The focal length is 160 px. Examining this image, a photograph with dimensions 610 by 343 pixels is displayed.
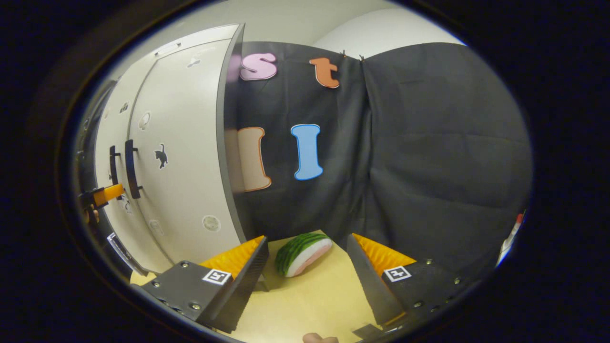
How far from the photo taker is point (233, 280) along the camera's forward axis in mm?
63

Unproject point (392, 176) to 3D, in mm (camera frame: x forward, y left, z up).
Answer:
(717, -468, -13)

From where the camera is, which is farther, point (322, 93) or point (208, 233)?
point (322, 93)

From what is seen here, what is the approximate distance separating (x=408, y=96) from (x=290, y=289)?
1047 mm

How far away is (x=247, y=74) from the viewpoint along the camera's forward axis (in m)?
0.523

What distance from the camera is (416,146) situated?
56.7 centimetres

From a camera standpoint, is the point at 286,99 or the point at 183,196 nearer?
the point at 183,196

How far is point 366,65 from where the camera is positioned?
687 mm

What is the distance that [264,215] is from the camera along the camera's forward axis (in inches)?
27.92

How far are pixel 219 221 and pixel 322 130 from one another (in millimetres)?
649

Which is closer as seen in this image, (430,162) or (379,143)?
(430,162)

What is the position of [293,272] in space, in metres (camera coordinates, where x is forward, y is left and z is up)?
(0.393, 0.036, -0.360)

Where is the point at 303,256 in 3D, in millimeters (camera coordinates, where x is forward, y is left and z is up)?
(420, 4, -298)

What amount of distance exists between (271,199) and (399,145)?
70.9 cm

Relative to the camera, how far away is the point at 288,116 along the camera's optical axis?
65.9 centimetres

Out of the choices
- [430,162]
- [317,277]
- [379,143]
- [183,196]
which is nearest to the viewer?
[183,196]

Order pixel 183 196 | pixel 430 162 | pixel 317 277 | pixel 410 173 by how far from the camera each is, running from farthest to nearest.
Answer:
pixel 410 173 → pixel 430 162 → pixel 317 277 → pixel 183 196

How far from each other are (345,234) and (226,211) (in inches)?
34.65

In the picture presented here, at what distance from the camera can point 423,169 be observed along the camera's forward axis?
0.548m

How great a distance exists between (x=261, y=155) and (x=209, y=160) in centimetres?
35.7

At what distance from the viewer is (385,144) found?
724 millimetres

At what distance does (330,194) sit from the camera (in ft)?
2.673

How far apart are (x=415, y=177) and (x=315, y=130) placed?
56.6 cm
